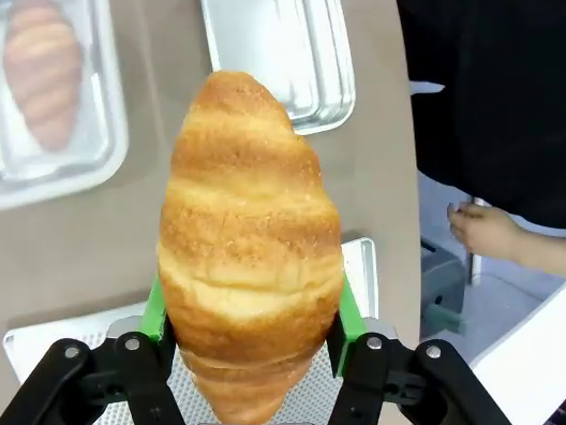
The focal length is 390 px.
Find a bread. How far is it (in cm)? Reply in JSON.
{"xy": [250, 255], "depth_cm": 10.1}
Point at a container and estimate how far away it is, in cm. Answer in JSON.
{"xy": [12, 167], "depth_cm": 29.4}
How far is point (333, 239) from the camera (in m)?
0.11
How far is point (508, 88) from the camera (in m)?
0.44
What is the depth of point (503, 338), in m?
0.61
